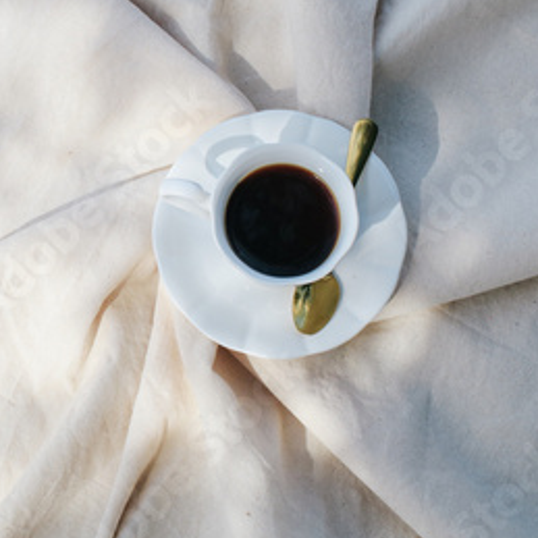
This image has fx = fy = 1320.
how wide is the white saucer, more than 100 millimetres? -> Yes.
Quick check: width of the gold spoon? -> Approximately 23 millimetres.
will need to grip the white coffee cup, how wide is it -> Approximately 78 millimetres.
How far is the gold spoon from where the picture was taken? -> Approximately 761 millimetres.
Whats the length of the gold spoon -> Approximately 128 millimetres.
